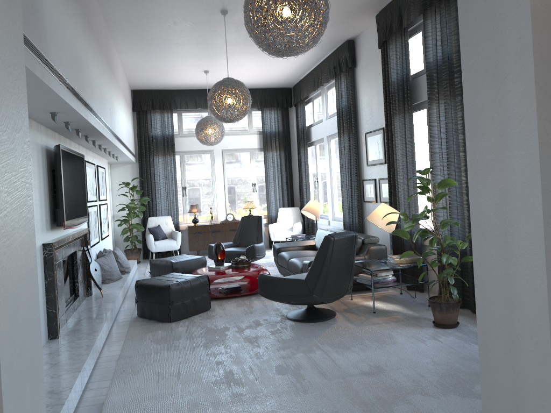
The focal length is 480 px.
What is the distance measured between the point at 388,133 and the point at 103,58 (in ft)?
11.0

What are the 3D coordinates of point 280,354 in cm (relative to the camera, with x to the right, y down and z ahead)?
(4, 124, 355)

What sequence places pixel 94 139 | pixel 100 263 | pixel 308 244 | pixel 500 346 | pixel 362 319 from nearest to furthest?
pixel 500 346, pixel 362 319, pixel 94 139, pixel 100 263, pixel 308 244

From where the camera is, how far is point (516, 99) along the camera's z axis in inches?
50.3

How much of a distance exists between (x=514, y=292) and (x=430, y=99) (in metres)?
3.76

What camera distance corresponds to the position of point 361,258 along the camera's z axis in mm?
5244

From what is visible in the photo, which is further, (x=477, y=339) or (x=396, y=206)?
(x=396, y=206)

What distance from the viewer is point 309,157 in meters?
9.61

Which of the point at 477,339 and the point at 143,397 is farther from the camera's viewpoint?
the point at 477,339

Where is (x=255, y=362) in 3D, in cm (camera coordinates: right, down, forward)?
(-14, 125, 341)

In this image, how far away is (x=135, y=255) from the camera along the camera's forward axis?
872 cm

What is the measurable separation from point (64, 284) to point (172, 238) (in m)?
4.61

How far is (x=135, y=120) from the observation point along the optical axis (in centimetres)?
935

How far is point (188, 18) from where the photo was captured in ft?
18.5

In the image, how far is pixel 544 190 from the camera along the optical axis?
121 cm

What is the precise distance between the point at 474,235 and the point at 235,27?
5.17 meters

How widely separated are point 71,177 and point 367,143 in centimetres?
386

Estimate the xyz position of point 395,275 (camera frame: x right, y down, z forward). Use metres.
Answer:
(1.27, 0.93, 5.07)

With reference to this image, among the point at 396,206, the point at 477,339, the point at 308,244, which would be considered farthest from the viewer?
the point at 308,244

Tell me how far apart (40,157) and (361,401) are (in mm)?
3028

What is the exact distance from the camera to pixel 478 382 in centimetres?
286

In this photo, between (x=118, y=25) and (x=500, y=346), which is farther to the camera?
(x=118, y=25)

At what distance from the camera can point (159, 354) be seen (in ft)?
12.1
